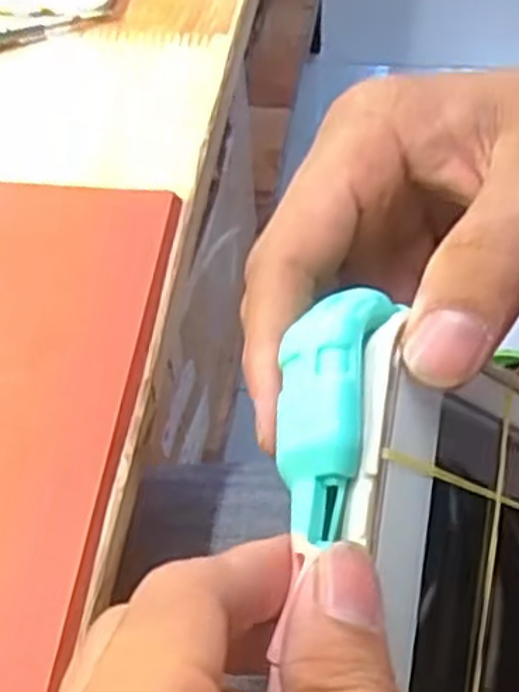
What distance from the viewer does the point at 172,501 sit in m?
0.398

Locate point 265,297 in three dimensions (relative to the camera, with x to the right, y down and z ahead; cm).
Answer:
(0.1, -1.2, 21.2)

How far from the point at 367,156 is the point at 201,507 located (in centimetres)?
22.1

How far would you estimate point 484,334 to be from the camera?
0.192 meters

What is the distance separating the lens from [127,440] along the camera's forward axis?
27.1cm

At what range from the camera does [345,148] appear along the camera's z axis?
216 mm

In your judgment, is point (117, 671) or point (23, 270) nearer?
point (117, 671)

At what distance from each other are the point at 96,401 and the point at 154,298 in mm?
45

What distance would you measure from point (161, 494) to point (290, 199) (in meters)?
0.221

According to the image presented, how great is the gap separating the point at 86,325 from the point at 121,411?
0.035 metres

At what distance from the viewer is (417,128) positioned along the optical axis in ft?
0.704

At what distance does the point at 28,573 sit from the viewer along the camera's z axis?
0.801 ft

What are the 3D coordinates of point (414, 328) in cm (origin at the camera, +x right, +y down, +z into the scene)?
(3.4, -0.4, 19.5)

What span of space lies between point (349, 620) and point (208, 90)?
250mm

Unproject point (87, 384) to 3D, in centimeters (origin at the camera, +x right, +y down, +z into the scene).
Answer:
(-5.6, 1.3, 27.8)

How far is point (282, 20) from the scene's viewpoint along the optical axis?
1.179 m

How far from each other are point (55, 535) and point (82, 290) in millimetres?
89

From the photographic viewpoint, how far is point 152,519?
393 millimetres

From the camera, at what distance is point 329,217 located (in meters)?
0.214

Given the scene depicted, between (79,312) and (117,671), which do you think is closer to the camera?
(117,671)
